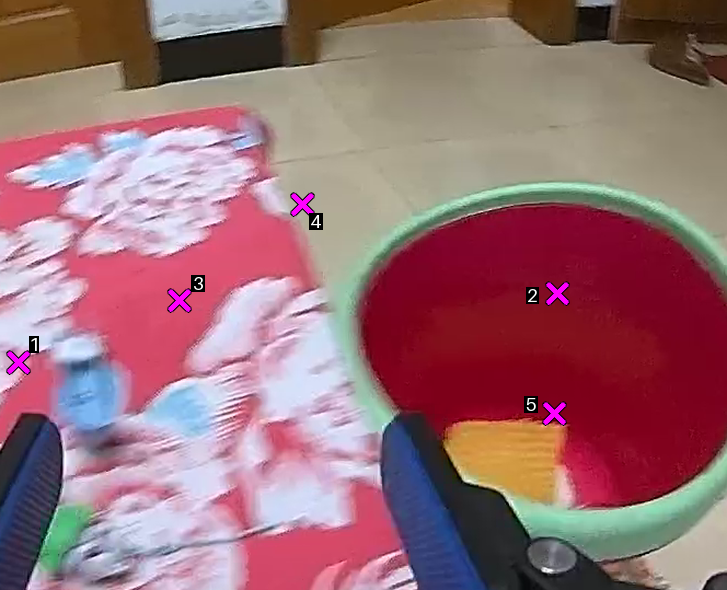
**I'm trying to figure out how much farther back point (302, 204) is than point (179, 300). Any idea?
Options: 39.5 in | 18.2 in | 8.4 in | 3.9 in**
39.5 in

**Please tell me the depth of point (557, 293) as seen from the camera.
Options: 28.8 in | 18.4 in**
18.4 in

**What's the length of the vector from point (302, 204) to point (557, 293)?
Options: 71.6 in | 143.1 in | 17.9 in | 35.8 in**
35.8 in

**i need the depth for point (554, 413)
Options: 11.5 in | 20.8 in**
20.8 in

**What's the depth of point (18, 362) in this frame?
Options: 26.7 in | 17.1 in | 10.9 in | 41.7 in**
10.9 in

